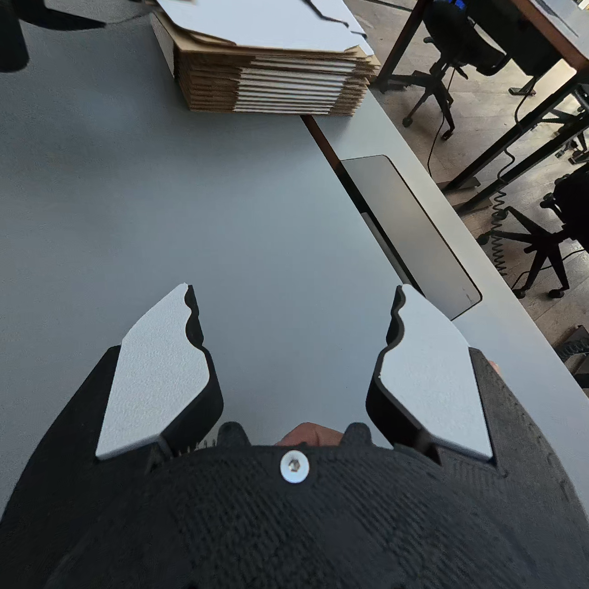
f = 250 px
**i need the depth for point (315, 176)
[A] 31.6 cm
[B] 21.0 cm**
A

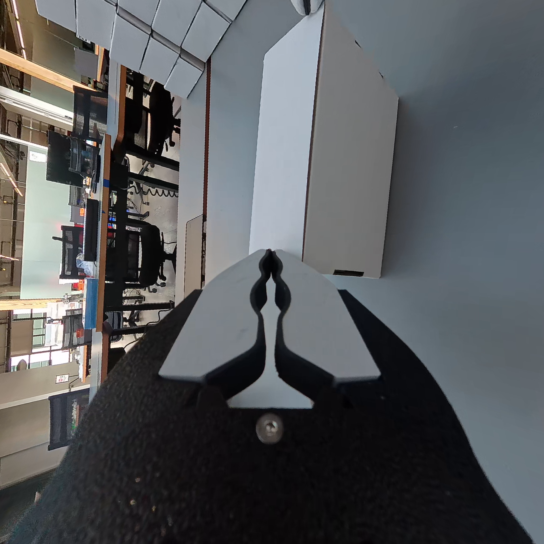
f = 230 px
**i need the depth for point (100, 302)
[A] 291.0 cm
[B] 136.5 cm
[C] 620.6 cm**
B

